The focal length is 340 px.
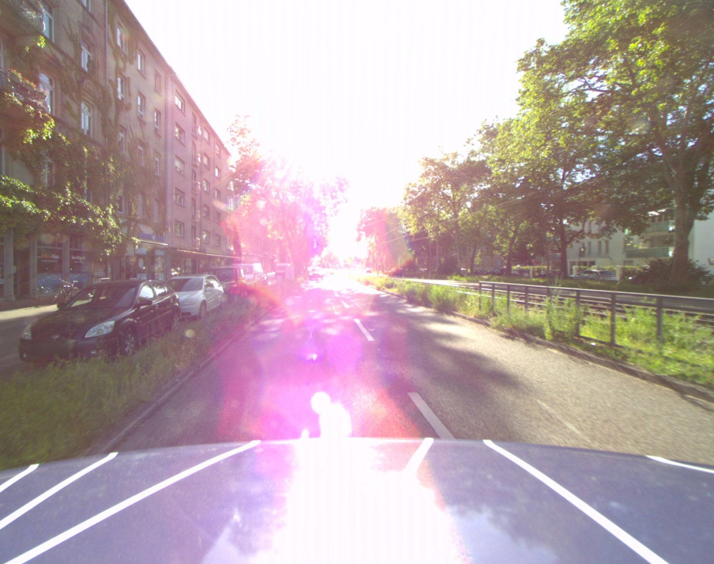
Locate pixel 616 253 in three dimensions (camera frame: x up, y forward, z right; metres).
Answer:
(3.91, 50.29, 34.58)

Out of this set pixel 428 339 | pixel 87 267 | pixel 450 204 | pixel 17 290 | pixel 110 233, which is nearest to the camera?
pixel 428 339

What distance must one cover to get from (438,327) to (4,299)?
16084mm

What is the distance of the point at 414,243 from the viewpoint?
73833 mm

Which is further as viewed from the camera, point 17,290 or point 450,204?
point 450,204

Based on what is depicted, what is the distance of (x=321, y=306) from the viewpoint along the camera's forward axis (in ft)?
53.3

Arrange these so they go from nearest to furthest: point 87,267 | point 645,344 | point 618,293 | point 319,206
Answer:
point 645,344 < point 87,267 < point 618,293 < point 319,206

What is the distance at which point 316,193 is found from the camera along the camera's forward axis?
33.2 meters

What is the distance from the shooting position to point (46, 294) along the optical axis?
13.6 m

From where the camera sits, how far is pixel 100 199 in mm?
16890

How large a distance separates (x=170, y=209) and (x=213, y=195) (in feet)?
40.9

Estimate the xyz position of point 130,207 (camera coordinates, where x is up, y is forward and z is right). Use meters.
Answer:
(4.77, 19.84, -14.63)

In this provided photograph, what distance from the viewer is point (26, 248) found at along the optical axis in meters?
12.4

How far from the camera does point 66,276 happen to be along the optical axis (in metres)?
14.6

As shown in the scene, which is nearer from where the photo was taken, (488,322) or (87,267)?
(488,322)

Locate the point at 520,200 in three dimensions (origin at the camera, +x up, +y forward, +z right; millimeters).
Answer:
(7746, 33753, 15140)

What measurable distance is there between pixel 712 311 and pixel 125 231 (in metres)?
29.3

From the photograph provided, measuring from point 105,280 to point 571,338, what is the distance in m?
20.8

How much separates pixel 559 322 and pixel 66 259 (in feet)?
63.8

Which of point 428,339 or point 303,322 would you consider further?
point 303,322

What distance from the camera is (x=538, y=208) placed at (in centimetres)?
3398

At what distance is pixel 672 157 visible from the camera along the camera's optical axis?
24488 mm

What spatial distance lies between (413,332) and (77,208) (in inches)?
669
